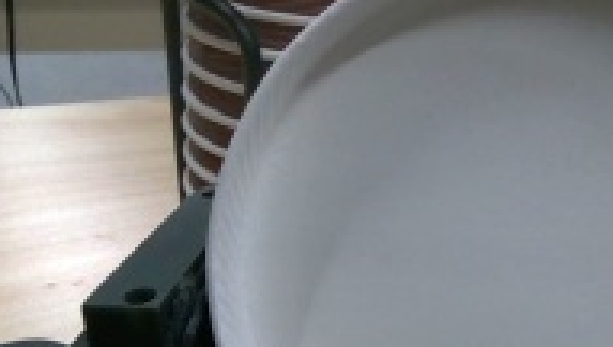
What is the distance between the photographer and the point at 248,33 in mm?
245

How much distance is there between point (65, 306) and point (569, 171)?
262mm

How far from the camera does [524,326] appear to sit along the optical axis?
0.262 ft

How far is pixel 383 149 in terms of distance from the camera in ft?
0.282

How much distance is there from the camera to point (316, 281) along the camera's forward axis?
0.280 feet

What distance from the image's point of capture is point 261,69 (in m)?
0.250

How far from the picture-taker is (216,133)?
0.280 metres

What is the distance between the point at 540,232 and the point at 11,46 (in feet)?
5.337

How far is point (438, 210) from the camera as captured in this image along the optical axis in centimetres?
8.4

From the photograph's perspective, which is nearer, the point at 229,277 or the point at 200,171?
the point at 229,277

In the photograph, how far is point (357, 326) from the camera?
0.276ft

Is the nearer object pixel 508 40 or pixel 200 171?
pixel 508 40

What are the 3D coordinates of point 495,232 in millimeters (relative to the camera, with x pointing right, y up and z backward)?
(23, -7, -82)

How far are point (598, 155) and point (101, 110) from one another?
17.68 inches

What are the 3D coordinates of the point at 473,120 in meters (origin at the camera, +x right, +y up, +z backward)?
(0.021, 0.007, -0.084)

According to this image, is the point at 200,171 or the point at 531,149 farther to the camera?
the point at 200,171

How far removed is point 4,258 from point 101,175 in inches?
3.44

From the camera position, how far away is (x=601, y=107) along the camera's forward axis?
8.1cm

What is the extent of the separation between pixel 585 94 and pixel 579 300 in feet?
0.083

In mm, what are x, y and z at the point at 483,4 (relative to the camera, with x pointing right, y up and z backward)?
(21, 21, -83)
